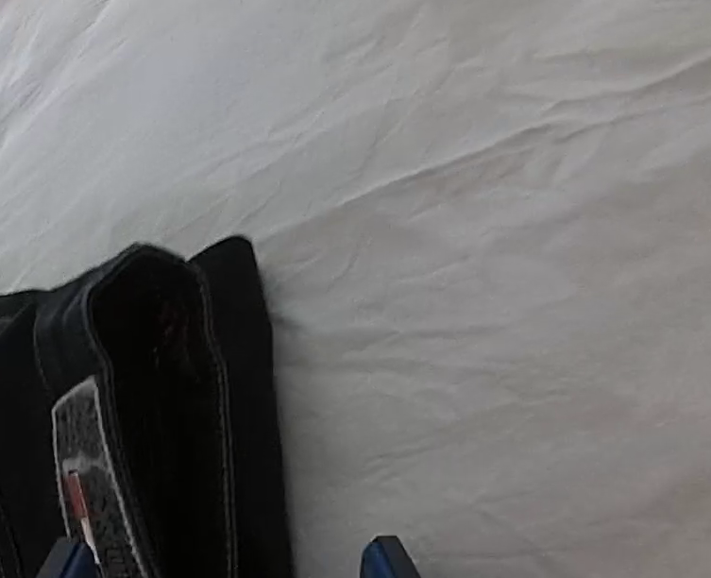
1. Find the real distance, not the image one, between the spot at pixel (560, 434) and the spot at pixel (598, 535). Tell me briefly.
The distance is about 1 inch.
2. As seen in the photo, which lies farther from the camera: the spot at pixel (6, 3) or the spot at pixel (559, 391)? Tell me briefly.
The spot at pixel (6, 3), I'd say.
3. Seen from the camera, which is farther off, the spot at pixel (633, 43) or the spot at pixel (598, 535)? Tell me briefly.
The spot at pixel (633, 43) is deeper.
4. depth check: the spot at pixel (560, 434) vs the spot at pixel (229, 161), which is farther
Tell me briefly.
I think the spot at pixel (229, 161).
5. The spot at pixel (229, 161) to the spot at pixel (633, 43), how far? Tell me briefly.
Roughly 7 inches.
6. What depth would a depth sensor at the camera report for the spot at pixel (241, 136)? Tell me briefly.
Somewhere near 10 inches.
